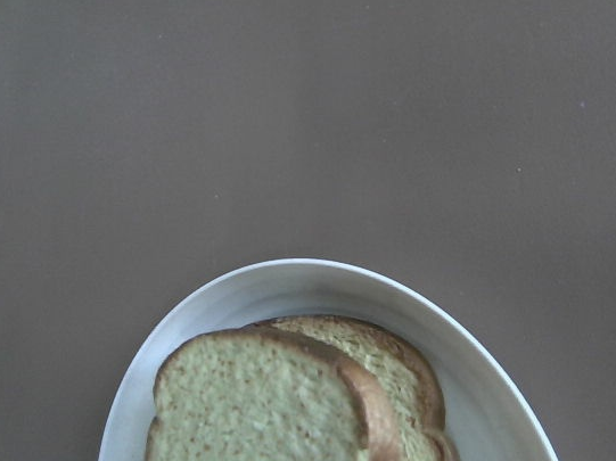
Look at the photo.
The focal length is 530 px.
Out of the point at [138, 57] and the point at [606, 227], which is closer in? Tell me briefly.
The point at [606, 227] sits closer.
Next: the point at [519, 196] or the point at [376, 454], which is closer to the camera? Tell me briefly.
That's the point at [376, 454].
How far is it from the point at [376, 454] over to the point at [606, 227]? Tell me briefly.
About 11.1 cm, straight-line.
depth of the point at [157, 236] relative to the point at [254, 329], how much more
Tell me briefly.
10.6 cm farther.
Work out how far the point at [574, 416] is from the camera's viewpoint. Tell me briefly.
Somewhere near 17.8 cm.
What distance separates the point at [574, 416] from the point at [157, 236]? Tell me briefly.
Close to 20.8 cm.
